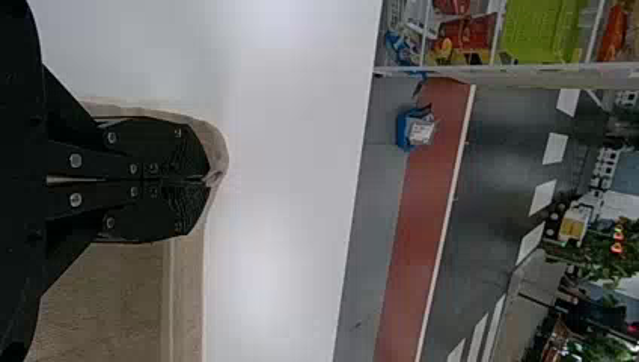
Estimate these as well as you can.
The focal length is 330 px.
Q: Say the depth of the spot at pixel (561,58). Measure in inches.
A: about 41.2 inches
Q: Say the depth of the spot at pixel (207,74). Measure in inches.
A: about 12.2 inches
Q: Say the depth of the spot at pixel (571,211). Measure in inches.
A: about 289.0 inches
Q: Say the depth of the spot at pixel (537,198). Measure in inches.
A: about 234.7 inches
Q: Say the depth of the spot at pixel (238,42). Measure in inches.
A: about 12.7 inches
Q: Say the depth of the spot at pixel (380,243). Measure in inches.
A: about 86.9 inches
